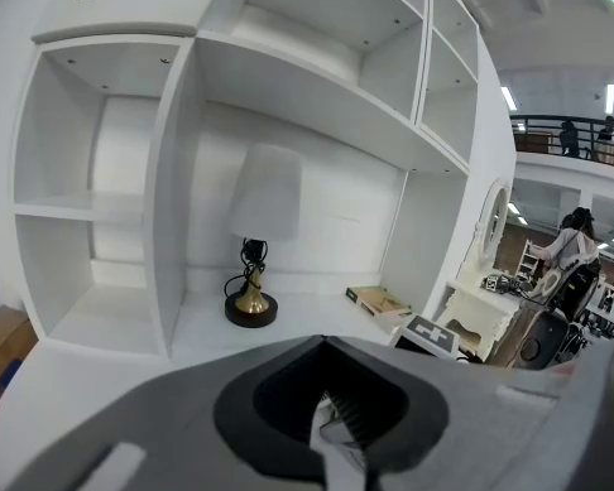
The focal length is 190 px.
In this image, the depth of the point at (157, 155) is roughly 8 inches.
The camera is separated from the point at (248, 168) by 13 inches.
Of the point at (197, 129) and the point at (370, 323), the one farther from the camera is the point at (370, 323).
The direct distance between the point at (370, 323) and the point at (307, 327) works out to 8 inches.
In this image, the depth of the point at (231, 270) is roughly 20 inches.
